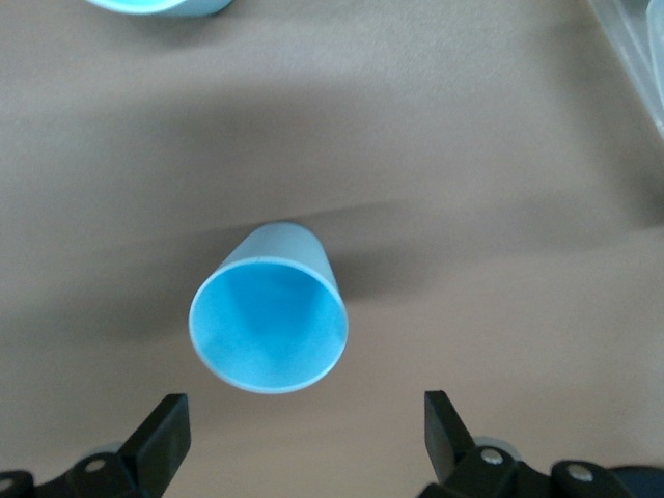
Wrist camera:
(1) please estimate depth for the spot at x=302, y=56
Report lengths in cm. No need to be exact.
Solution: 23 centimeters
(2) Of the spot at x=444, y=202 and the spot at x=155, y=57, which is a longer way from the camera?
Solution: the spot at x=444, y=202
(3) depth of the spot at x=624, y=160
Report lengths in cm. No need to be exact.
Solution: 26 centimeters
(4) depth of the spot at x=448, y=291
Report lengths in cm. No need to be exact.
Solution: 29 centimeters
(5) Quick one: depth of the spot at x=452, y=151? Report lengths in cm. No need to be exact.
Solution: 25 centimeters
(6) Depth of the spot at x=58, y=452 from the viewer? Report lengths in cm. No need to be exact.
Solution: 34 centimeters
